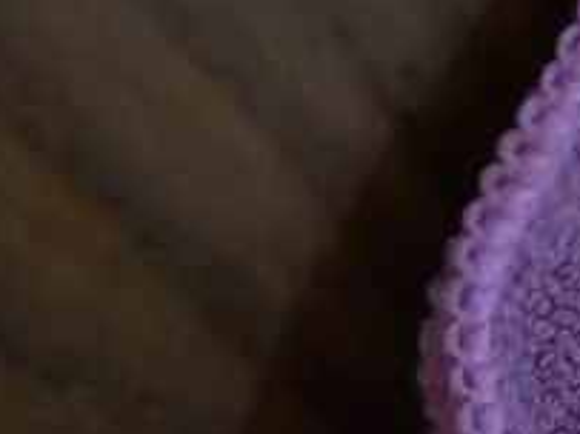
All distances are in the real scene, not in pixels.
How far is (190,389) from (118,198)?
0.052 ft

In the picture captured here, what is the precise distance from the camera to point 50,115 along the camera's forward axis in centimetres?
5.6

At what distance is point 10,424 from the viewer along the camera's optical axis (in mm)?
63

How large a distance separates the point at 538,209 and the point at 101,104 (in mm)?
32

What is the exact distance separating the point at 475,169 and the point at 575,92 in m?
0.01

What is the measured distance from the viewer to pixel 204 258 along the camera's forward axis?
0.06 metres

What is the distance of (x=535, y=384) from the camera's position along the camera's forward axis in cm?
7.9

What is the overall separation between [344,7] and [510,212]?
0.02 m

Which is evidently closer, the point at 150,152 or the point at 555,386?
the point at 150,152

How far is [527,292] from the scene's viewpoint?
7.4 centimetres

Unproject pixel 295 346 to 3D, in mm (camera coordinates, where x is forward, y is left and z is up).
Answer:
(71, -1, -10)

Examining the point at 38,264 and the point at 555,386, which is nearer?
the point at 38,264

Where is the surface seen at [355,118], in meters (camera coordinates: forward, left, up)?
(0.065, -0.005, 0.007)

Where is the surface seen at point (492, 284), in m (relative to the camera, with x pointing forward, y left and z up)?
(0.067, -0.015, -0.005)

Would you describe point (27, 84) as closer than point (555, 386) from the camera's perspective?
Yes

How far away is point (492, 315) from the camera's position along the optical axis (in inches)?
2.65

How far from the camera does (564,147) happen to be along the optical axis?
2.66 inches

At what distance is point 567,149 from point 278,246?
23 millimetres

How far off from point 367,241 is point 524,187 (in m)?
0.01

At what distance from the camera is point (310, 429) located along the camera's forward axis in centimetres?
7.5

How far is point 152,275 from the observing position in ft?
0.21
